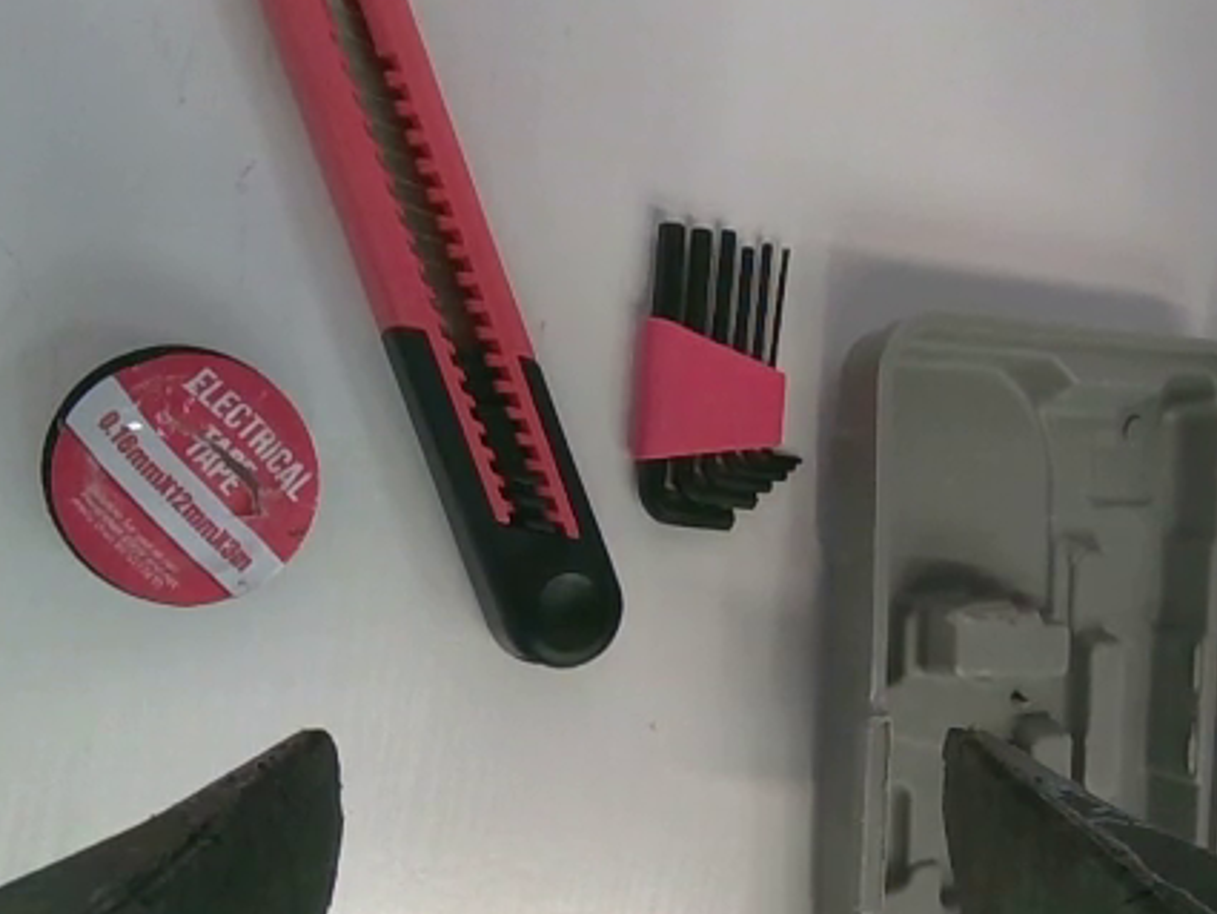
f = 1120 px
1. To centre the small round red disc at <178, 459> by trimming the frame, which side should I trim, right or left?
Right
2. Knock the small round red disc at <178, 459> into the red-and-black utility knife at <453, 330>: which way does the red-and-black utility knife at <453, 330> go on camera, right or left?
Right
